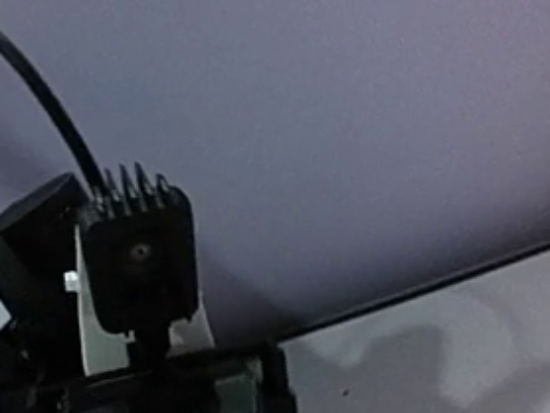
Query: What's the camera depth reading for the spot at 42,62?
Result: 59.8 centimetres
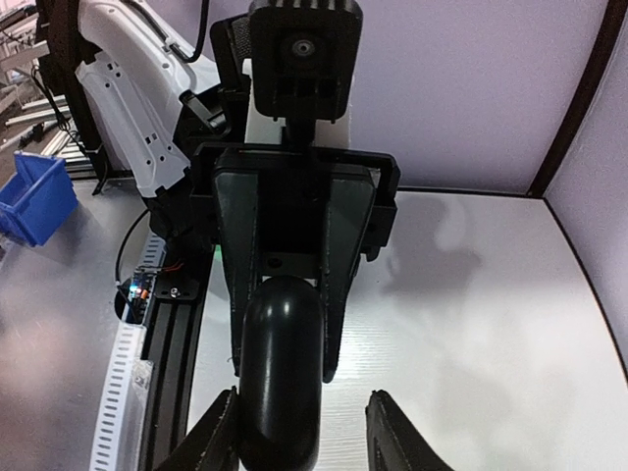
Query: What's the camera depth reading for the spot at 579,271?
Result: 52.1 centimetres
